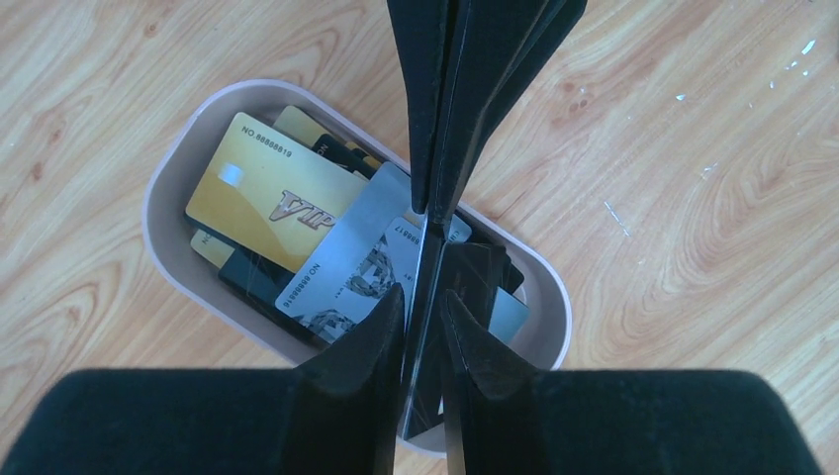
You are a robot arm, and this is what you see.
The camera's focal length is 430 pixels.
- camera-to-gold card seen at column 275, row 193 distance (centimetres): 19.8
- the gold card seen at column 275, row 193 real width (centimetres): 6.3
